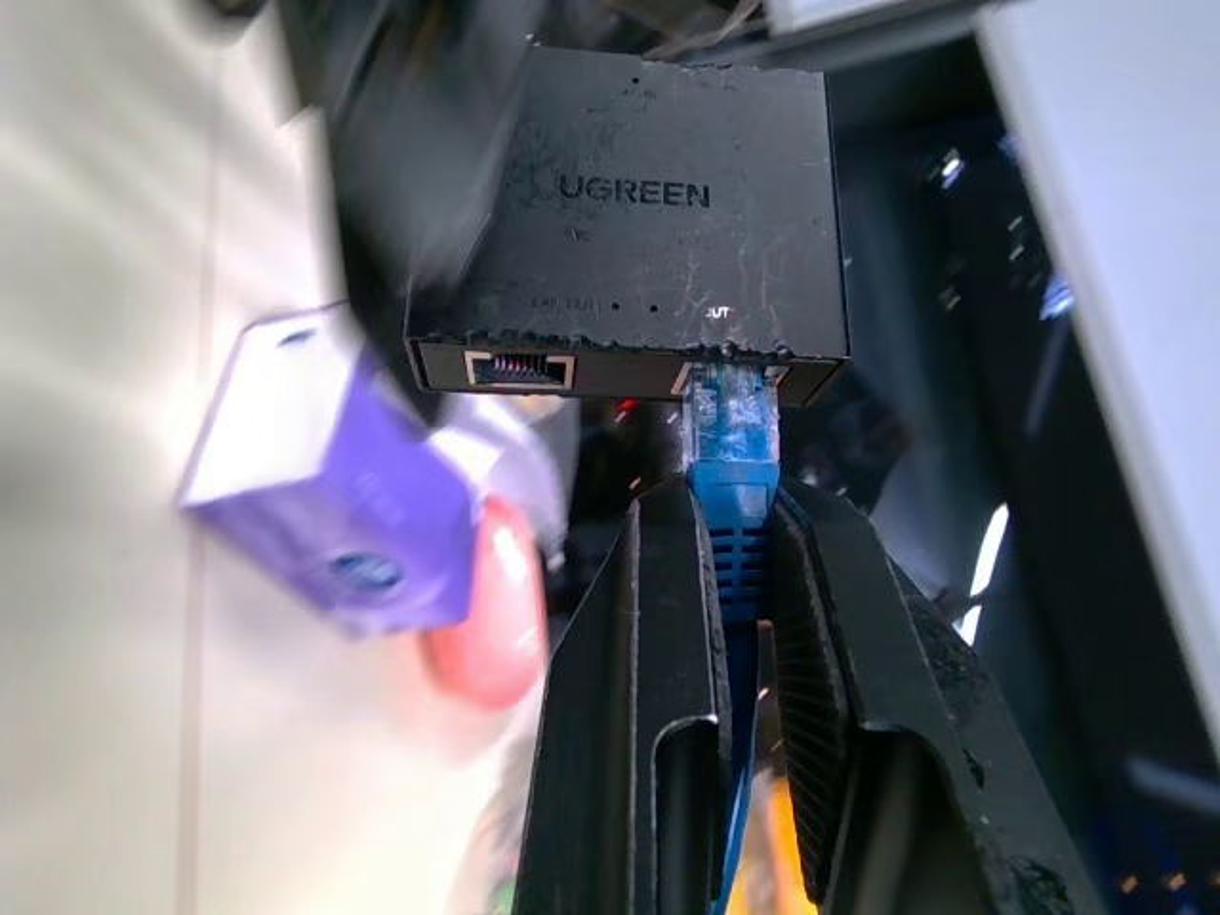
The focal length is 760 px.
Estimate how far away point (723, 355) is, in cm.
10.0
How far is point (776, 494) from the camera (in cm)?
9.5
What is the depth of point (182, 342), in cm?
29.8
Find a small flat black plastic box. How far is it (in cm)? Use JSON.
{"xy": [639, 227], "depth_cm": 10.6}
